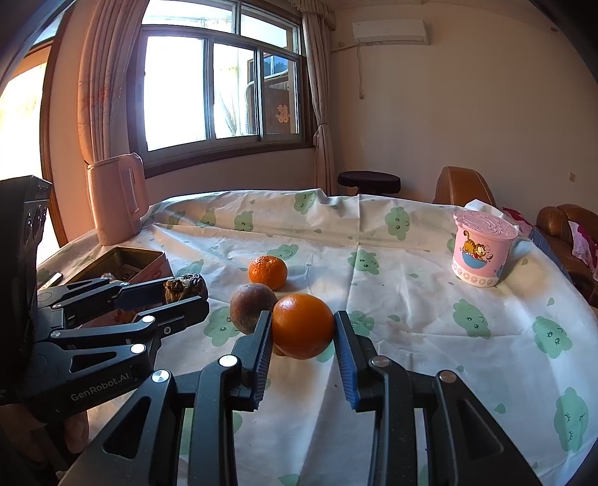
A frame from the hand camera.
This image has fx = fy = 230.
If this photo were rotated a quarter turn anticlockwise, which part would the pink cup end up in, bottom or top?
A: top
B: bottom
A
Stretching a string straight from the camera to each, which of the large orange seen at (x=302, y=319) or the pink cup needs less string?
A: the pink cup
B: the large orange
B
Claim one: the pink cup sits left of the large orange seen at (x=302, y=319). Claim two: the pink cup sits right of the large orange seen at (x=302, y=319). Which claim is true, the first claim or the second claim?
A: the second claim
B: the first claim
A
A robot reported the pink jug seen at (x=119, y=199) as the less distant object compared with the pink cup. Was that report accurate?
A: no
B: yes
A
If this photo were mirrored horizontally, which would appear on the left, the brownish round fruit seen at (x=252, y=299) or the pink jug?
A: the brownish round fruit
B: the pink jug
A
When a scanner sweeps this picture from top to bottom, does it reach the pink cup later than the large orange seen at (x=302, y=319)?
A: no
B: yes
A
